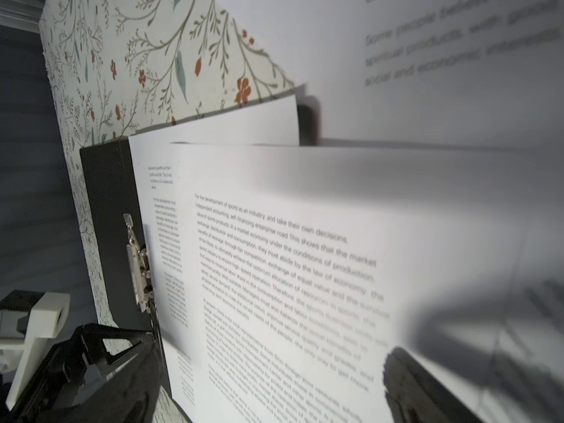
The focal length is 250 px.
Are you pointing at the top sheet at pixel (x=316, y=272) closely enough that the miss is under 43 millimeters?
Yes.

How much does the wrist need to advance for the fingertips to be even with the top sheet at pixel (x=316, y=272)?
4.0 centimeters.

